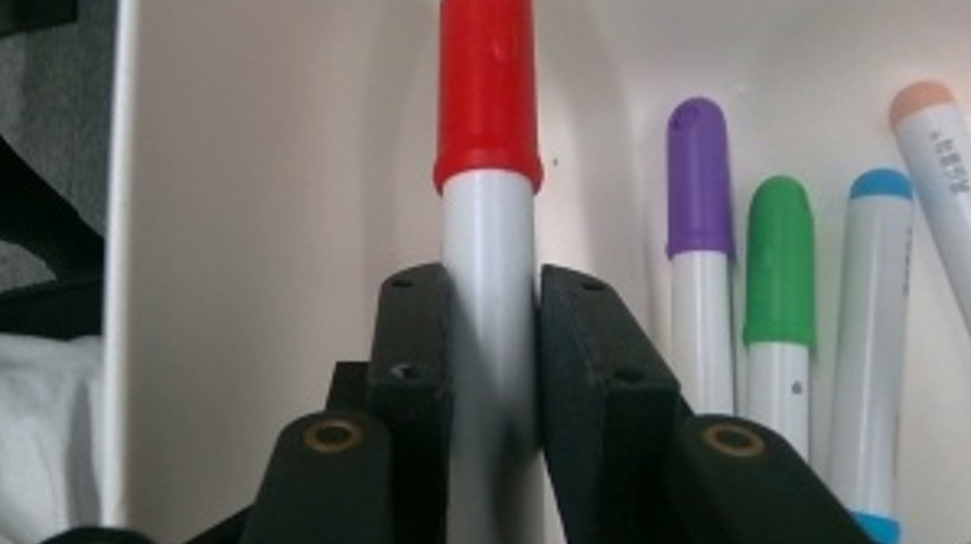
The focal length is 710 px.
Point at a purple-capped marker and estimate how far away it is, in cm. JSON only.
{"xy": [702, 245], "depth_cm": 18.5}
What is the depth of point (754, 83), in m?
0.20
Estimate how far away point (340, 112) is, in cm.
14.1
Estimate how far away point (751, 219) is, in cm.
18.9
